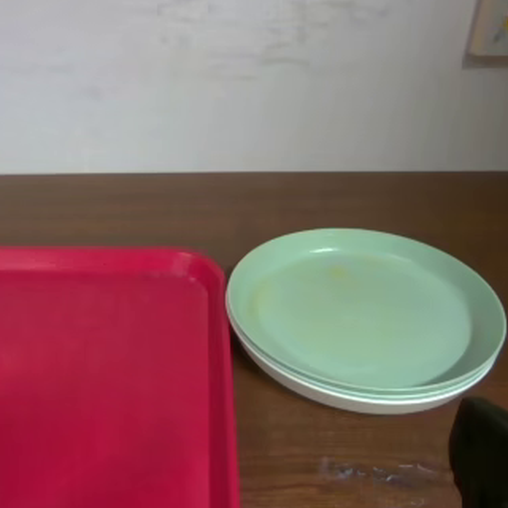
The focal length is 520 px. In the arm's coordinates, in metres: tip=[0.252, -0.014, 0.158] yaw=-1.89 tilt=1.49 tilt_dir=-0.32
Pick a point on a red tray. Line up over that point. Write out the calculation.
Red tray: at (69, 337)
Spot straight below the gripper: below the image
Gap right in the image ≈ -0.096 m
Gap up in the image ≈ 0.215 m
Image right, in the arm's axes = (cos(yaw), sin(yaw)) = (cos(-1.89), sin(-1.89)) = (-0.314, -0.949)
Image up, in the arm's axes = (-sin(yaw), cos(yaw)) = (0.949, -0.314)
Move = gap right × image right + gap up × image up = -0.096 × (-0.314, -0.949) + 0.215 × (0.949, -0.314) = (0.234, 0.024) m
New position = tip + move = (0.252, -0.014) + (0.234, 0.024) = (0.486, 0.010) m
Distance to move = √(0.234² + 0.024²) = 0.235 m
Already lined up (within 0.02 m)? 0.235 ≥ 0.02, so no
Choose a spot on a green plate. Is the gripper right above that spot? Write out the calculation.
Green plate: at (361, 307)
Spot straight below the gripper: below the image
Gap right in the image ≈ 0.119 m
Gap up in the image ≈ 0.249 m
Image right, in the arm's axes = (cos(yaw), sin(yaw)) = (cos(-1.89), sin(-1.89)) = (-0.314, -0.949)
Image up, in the arm's axes = (-sin(yaw), cos(yaw)) = (0.949, -0.314)
Move = gap right × image right + gap up × image up = 0.119 × (-0.314, -0.949) + 0.249 × (0.949, -0.314) = (0.199, -0.191) m
New position = tip + move = (0.252, -0.014) + (0.199, -0.191) = (0.451, -0.205) m
Distance to move = √(0.199² + (-0.191)²) = 0.276 m
Lined up (within 0.02 m)? 0.276 ≥ 0.02, so no
